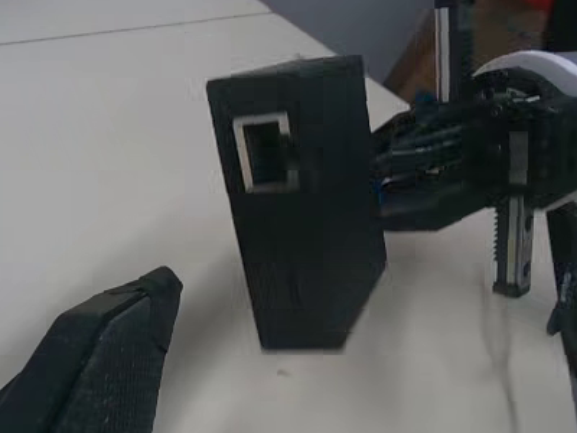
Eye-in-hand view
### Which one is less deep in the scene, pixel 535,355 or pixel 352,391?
pixel 352,391

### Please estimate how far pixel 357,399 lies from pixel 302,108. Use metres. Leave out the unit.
0.175

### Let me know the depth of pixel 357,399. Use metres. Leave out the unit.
0.248

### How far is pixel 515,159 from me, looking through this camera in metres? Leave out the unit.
0.184

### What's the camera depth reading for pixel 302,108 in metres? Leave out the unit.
0.108

